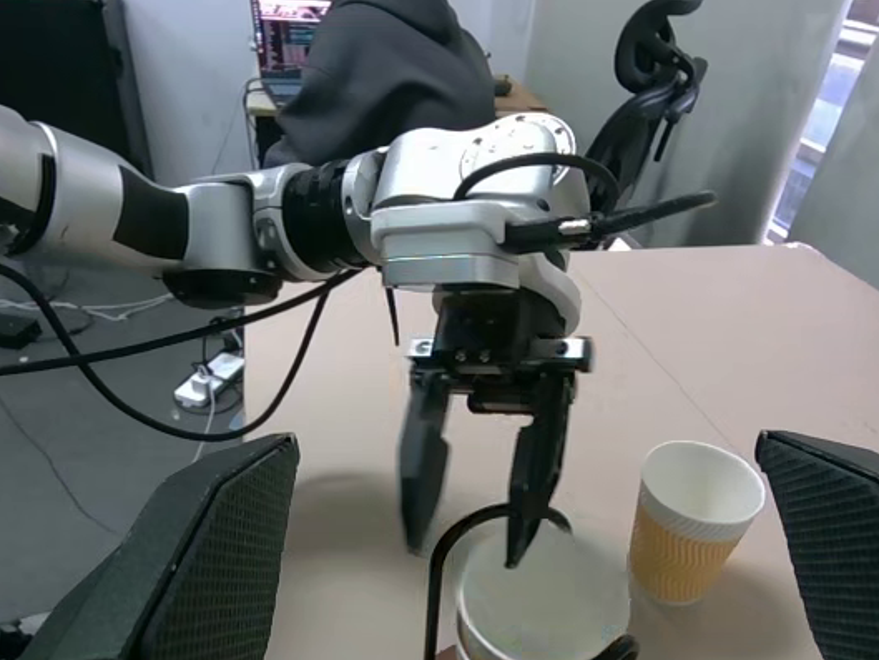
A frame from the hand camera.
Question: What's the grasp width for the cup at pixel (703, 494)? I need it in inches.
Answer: 2.4

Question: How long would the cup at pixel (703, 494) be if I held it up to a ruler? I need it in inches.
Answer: 3.9

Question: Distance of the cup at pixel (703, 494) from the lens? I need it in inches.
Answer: 15.7

